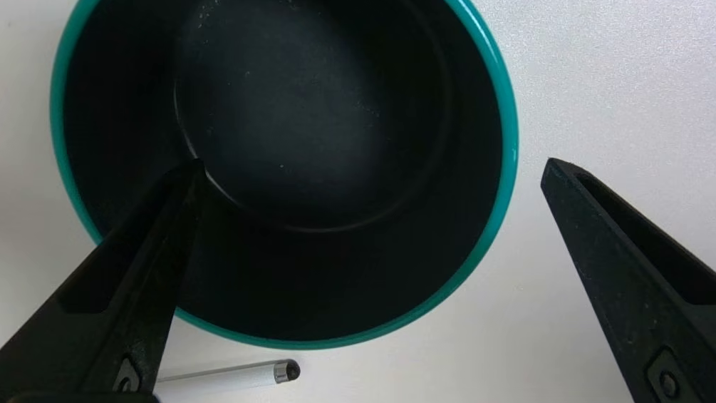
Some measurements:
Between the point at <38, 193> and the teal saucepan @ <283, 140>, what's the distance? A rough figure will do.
Approximately 11 cm.
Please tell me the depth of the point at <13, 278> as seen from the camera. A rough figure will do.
Looks like 21 cm.
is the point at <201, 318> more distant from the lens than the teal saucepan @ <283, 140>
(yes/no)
no
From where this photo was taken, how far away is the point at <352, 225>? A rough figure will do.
17 cm from the camera.
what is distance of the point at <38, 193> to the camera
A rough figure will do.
I'd estimate 19 cm.
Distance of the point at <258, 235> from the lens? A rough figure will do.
Looks like 16 cm.
